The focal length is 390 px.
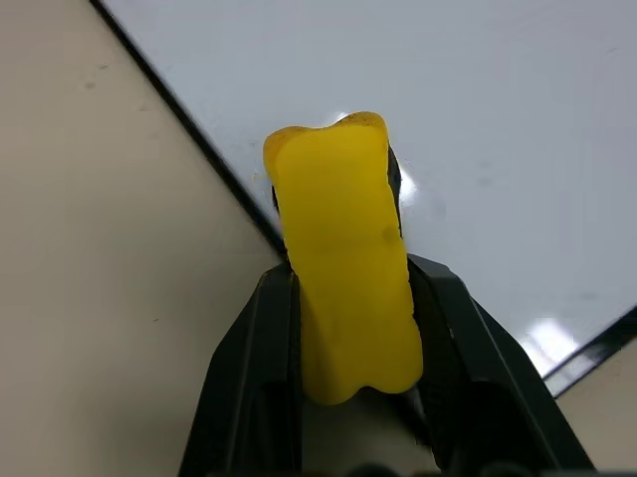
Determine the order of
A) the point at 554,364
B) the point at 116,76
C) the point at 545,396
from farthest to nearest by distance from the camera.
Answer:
the point at 116,76, the point at 554,364, the point at 545,396

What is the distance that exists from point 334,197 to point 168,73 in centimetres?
8.6

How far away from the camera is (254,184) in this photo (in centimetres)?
11.6

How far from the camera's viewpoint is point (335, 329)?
0.081 metres

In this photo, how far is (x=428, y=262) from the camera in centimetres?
8.8

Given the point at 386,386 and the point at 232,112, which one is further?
the point at 232,112

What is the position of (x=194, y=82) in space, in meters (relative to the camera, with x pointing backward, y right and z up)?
(-0.129, -0.039, 0.052)

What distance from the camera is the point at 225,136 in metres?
0.122

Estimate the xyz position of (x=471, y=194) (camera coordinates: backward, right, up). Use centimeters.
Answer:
(-11.1, 4.5, 1.2)

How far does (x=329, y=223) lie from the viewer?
0.084m

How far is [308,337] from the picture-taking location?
0.268ft

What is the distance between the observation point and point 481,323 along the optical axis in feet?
0.225

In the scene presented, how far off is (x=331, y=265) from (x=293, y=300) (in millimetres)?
12

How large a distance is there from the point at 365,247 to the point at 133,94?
4.03 inches

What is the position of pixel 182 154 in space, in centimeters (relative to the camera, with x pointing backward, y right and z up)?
(-12.4, -4.1, 2.6)

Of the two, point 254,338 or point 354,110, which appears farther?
point 354,110

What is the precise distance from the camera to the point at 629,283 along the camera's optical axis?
9.8 centimetres

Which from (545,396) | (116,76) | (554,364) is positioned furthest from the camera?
(116,76)

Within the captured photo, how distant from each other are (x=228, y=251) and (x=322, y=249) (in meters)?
0.038

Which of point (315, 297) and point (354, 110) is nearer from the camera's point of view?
point (315, 297)

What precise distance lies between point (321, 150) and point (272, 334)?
41mm

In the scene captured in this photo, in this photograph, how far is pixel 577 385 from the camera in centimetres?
9.2
